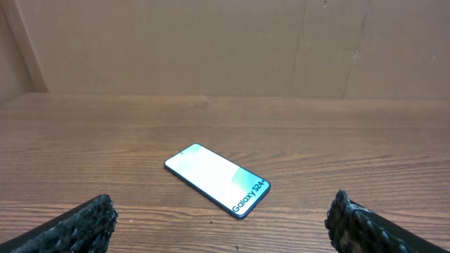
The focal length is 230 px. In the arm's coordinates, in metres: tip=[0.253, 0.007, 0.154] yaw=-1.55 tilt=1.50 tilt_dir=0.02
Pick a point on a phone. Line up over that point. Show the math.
Phone: pixel (227, 183)
Going straight down, the gripper lands: below the picture
Gap right in the picture ≈ 0.006 m
Gap up in the picture ≈ 0.179 m
Picture right, in the arm's axes = (cos(yaw), sin(yaw)) = (cos(-1.55), sin(-1.55)) = (0.021, -1.000)
Picture up, in the arm's axes = (-sin(yaw), cos(yaw)) = (1.000, 0.021)
Move = gap right × picture right + gap up × picture up = 0.006 × (0.021, -1.000) + 0.179 × (1.000, 0.021) = (0.179, -0.002) m
Target = tip + move = (0.253, 0.007) + (0.179, -0.002) = (0.432, 0.005) m
Distance to move = √(0.179² + (-0.002)²) = 0.179 m
Already lined up (within 0.02 m)? 0.179 ≥ 0.02, so no
